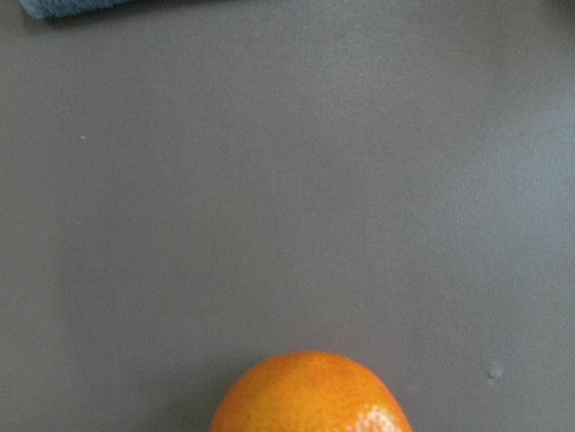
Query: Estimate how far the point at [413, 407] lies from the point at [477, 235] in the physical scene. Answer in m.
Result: About 0.077 meters apart.
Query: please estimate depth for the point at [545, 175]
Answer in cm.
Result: Looks like 18.2 centimeters.
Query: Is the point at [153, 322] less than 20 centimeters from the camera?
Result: yes
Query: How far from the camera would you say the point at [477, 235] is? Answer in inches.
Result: 7.1 inches.
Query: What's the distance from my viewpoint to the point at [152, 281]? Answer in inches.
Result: Depth: 6.9 inches.
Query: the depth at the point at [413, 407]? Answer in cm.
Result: About 17.3 centimeters from the camera.
